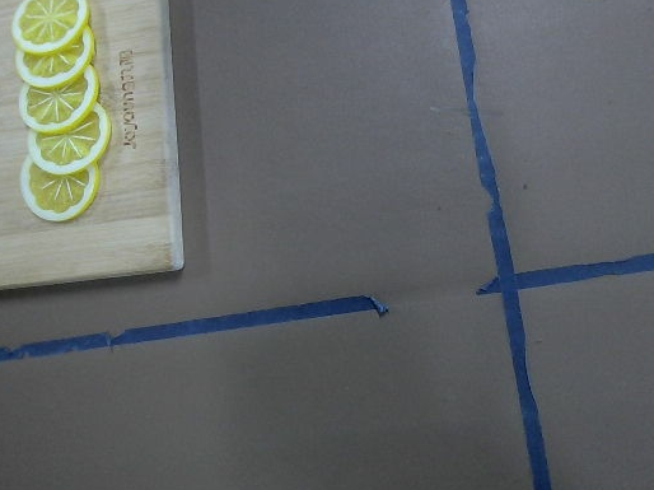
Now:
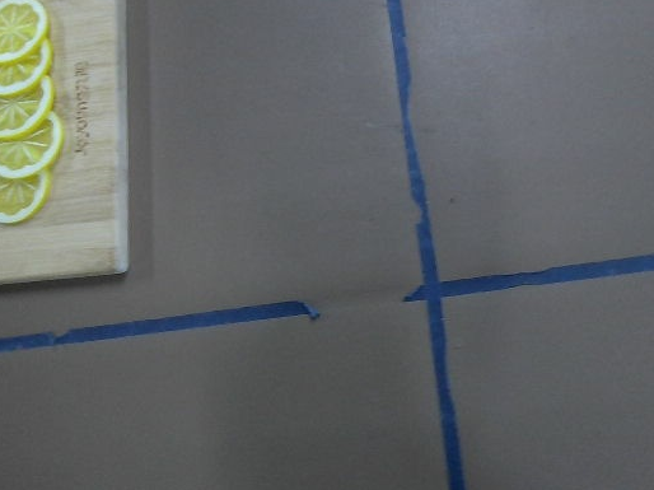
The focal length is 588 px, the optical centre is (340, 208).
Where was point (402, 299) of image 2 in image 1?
[476, 292]
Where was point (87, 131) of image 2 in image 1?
[134, 123]
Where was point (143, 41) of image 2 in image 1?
[188, 26]
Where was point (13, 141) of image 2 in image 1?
[59, 136]
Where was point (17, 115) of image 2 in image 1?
[61, 108]
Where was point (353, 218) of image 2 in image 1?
[419, 207]
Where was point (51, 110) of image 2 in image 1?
[96, 101]
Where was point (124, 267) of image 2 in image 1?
[179, 264]
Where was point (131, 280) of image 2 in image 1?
[187, 278]
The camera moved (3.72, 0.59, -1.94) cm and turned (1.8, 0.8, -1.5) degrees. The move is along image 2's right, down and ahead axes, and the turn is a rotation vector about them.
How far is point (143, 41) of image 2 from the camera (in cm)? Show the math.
Same point in image 1: (188, 26)
Lens distortion: small
With the camera's turn undone = (188, 26) rotated by (-1.8, -0.8, 1.5) degrees = (185, 41)
Disparity in x = 185 - 143 = 42 px
Pixels from centre = 185 - 340 = -155 px
Depth = (focal length * move right - pixels from centre * move ahead) / disparity = (588 * 3.72 - (-155) * (-1.94)) / 42 = (2187.36 - 300.7) / 42 = 1886.66 / 42 = 44.9 cm
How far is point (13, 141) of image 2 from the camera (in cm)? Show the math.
Same point in image 1: (59, 136)
Lens distortion: small
With the camera's turn undone = (59, 136) rotated by (-1.8, -0.8, 1.5) degrees = (52, 147)
Disparity in x = 52 - 13 = 39 px
Pixels from centre = 52 - 340 = -288 px
Depth = (focal length * move right - pixels from centre * move ahead) / disparity = (588 * 3.72 - (-288) * (-1.94)) / 39 = (2187.36 - 558.72) / 39 = 1628.64 / 39 = 41.8 cm
